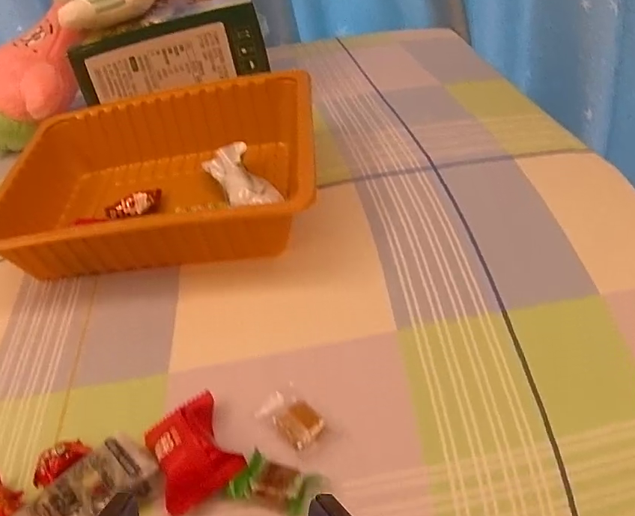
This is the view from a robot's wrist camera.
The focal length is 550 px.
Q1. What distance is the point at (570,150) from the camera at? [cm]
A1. about 48.7 cm

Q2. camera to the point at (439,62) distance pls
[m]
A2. about 0.672 m

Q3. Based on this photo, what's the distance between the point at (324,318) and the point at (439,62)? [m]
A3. about 0.451 m

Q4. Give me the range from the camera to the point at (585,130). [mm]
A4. about 864 mm

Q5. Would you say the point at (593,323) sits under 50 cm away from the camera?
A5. yes

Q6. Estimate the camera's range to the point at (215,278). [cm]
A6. about 40.3 cm

